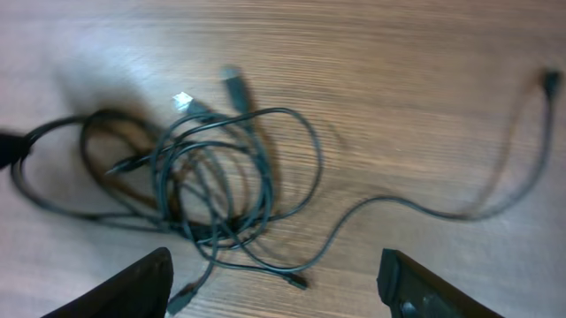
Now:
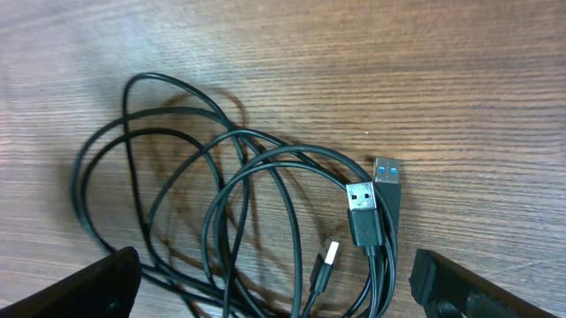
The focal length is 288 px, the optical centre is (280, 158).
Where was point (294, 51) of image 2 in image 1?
[352, 87]
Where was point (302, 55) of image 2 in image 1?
[357, 90]
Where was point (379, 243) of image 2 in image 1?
moved
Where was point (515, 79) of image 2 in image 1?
[491, 127]
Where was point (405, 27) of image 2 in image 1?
[429, 84]
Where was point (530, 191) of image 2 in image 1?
[494, 197]
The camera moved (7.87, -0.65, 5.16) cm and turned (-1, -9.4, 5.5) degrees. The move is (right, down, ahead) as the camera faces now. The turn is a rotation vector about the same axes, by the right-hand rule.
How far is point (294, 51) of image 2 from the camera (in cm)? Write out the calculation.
Same point in image 1: (352, 87)
Lens distortion: small
Without the rotation = (352, 87) rotated by (1, 9.4, -5.5) degrees = (397, 68)
Parallax in x = 397 − 294 = 103 px
Pixels from centre = 397 − 280 = 117 px
Depth = (focal length × move right − pixels from centre × move ahead) ÷ parallax = (288 × 7.87 − 117 × 5.16) ÷ 103 = (2266.56 − 603.72) ÷ 103 = 1662.84 ÷ 103 = 16.1 cm
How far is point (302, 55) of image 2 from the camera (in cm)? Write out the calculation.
Same point in image 1: (357, 90)
Lens distortion: small
Without the rotation = (357, 90) rotated by (1, 9.4, -5.5) degrees = (403, 71)
Parallax in x = 403 − 302 = 101 px
Pixels from centre = 403 − 280 = 123 px
Depth = (focal length × move right − pixels from centre × move ahead) ÷ parallax = (288 × 7.87 − 123 × 5.16) ÷ 101 = (2266.56 − 634.68) ÷ 101 = 1631.88 ÷ 101 = 16.2 cm
